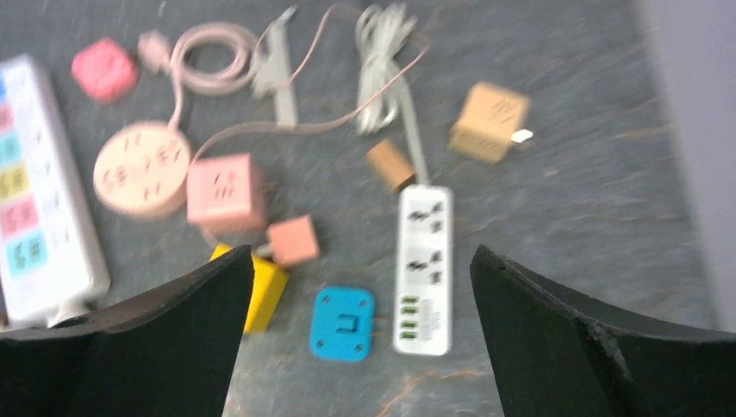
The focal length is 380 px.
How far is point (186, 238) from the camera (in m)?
0.40
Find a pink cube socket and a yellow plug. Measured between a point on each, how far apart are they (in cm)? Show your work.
Pink cube socket: at (226, 195), depth ≈ 34.7 cm
Yellow plug: at (272, 277), depth ≈ 33.1 cm
Gap in the image plane ≈ 8.7 cm
Depth gap = 34.7 - 33.1 = 1.6 cm
Distance = sqrt(gap in the image plane^2 + depth gap^2) = sqrt(8.7^2 + 1.6^2) = 8.8 cm
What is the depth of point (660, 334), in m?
0.06
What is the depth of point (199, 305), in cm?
9.8
